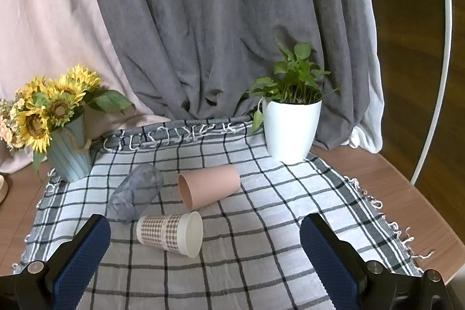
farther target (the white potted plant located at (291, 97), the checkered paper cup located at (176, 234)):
white potted plant
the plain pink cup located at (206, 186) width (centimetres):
6.6
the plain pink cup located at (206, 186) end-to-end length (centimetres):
12.4
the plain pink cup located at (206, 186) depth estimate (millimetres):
440
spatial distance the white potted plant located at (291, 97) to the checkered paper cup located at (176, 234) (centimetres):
37.8
